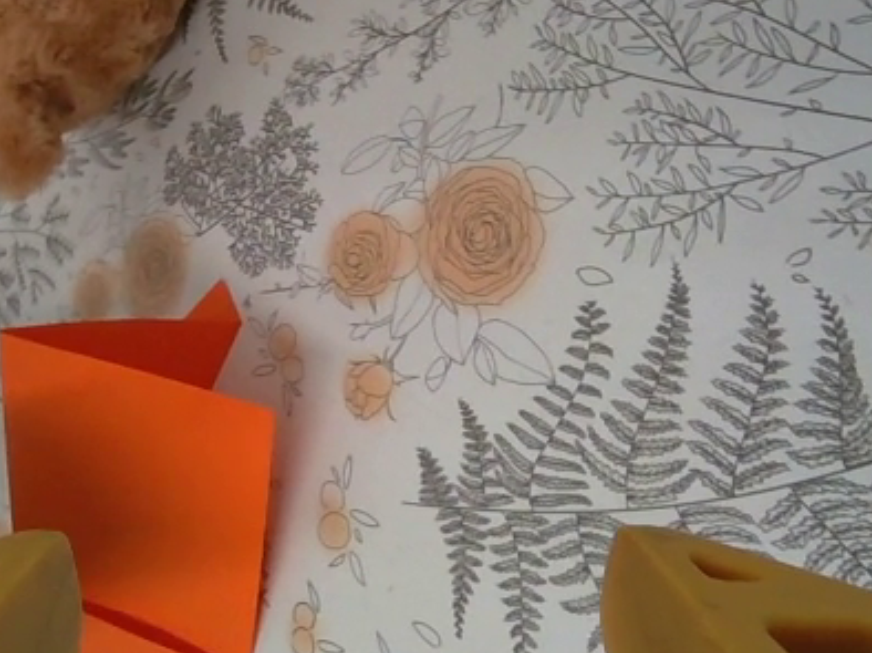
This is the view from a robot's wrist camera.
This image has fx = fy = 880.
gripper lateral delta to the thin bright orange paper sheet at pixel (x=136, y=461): Left: 64 millimeters.
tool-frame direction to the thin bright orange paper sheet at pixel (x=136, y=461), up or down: Down.
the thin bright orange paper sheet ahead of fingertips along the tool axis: 149 millimeters.
